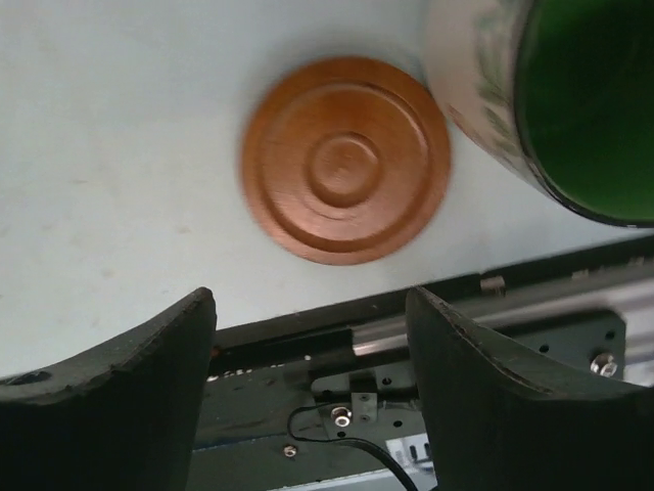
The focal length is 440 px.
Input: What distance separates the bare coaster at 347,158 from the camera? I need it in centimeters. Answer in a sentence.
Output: Relative to the camera, the bare coaster at 347,158 sits at a depth of 22.7cm.
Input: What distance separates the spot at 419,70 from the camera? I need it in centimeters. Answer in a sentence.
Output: Relative to the camera, the spot at 419,70 sits at a depth of 21.7cm.
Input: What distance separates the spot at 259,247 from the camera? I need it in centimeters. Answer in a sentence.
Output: Relative to the camera, the spot at 259,247 sits at a depth of 25.7cm.
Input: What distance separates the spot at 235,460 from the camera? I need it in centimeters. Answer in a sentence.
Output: Relative to the camera, the spot at 235,460 sits at a depth of 32.5cm.
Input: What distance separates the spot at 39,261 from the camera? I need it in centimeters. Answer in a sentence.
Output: Relative to the camera, the spot at 39,261 sits at a depth of 25.7cm.
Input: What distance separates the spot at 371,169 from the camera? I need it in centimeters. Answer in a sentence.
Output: Relative to the camera, the spot at 371,169 sits at a depth of 23.0cm.
